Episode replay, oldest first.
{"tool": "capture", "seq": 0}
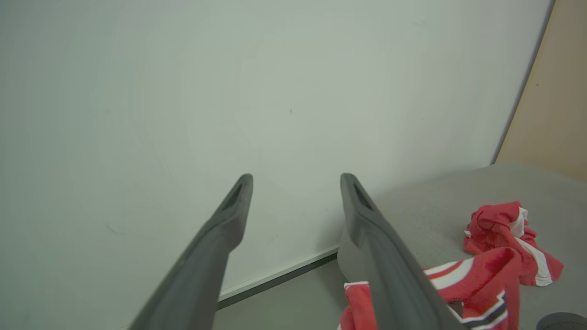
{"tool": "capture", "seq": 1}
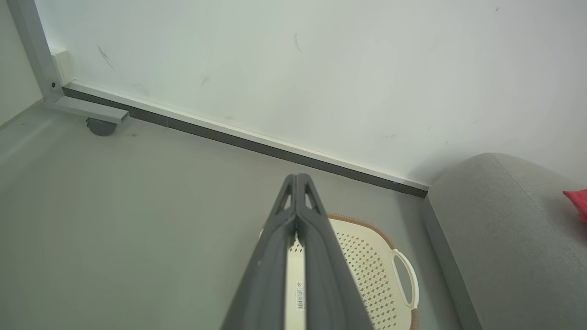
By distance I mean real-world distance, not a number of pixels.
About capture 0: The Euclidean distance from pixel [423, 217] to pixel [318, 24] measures 54.0 cm.
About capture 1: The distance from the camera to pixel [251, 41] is 52.6 cm.
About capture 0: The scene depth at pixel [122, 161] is 40.4 cm.
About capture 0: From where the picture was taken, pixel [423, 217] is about 57.8 cm away.
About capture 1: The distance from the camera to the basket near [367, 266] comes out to 51.9 cm.
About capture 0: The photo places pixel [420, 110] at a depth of 81.3 cm.
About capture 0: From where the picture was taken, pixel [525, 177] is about 71.7 cm away.
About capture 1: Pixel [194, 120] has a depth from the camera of 66.6 cm.
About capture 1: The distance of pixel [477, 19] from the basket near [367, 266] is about 61.3 cm.
